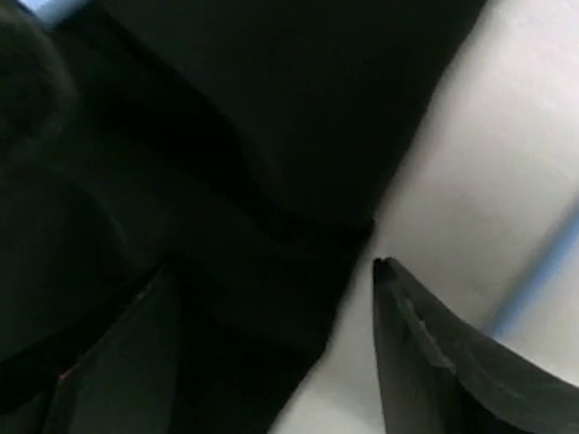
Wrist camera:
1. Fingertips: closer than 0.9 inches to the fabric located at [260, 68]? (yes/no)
no
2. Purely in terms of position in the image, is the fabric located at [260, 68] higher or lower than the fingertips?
higher
